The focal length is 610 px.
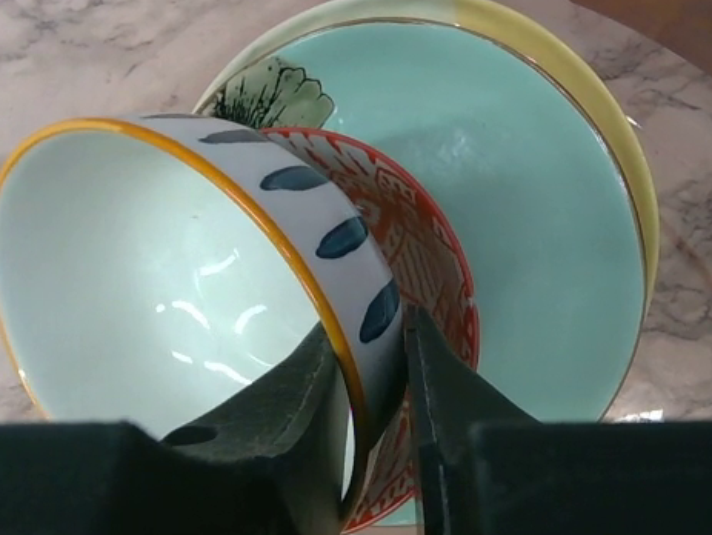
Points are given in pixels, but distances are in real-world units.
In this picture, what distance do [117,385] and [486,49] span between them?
0.169 m

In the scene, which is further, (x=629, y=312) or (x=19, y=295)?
(x=629, y=312)

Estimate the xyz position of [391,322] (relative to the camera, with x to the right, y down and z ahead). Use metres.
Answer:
(0.008, 0.012, 0.130)

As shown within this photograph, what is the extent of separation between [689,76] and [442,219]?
0.192 meters

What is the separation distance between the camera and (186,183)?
0.535 ft

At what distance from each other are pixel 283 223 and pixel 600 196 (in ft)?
0.474

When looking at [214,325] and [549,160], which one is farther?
[549,160]

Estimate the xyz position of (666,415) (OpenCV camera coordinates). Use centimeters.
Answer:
(15.4, 7.4, 28.9)

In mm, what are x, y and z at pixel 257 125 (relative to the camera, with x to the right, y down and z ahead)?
(-40, -59, 250)

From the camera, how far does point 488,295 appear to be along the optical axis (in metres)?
0.237

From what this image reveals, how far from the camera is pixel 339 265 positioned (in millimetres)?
121

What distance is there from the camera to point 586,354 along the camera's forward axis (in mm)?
224

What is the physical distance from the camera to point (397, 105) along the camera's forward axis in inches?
9.33

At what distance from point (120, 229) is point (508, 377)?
0.494 ft

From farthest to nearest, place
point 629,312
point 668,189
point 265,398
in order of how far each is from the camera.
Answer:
1. point 668,189
2. point 629,312
3. point 265,398

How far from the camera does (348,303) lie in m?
0.119

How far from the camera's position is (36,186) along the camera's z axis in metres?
0.156

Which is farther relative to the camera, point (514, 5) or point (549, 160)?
point (514, 5)

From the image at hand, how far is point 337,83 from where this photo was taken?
0.240 meters

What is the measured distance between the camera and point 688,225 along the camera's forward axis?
280 mm

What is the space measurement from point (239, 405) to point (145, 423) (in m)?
0.109

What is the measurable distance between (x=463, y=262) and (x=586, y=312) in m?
0.087

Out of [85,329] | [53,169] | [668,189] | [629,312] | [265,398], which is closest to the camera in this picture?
[265,398]
